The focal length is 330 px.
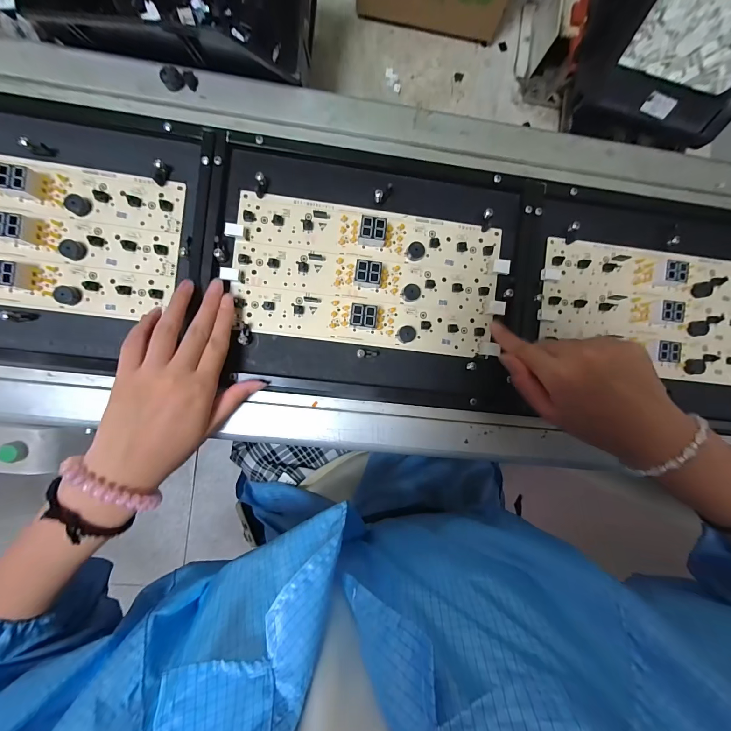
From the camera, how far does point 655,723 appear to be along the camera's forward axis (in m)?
0.161

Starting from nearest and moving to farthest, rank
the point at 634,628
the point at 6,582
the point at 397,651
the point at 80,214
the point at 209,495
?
the point at 397,651 → the point at 634,628 → the point at 6,582 → the point at 80,214 → the point at 209,495

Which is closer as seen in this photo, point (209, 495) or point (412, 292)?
point (412, 292)

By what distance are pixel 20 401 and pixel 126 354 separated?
0.400ft

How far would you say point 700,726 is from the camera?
156 mm

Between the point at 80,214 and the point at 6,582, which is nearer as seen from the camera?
the point at 6,582

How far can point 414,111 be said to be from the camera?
0.310 meters

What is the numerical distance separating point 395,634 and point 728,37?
60.1 centimetres

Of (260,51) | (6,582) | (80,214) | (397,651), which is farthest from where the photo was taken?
(260,51)

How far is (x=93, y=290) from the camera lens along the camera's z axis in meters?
0.296

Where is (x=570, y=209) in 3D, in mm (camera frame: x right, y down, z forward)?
(207, -158, 331)

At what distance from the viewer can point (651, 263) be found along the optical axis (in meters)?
0.343

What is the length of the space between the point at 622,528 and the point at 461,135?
52.4 cm

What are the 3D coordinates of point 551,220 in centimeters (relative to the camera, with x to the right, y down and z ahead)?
(18.8, -14.7, 33.1)

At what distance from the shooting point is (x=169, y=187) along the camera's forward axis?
0.999 feet

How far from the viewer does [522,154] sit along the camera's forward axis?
0.324m

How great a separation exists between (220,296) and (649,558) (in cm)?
58.5

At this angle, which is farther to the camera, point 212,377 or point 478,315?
point 478,315

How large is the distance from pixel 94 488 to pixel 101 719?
0.141m

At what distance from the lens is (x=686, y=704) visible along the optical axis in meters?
0.164

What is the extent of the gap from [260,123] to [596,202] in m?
0.338

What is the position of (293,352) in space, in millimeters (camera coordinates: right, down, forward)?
(-70, -12, 317)

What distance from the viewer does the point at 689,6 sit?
0.321 meters
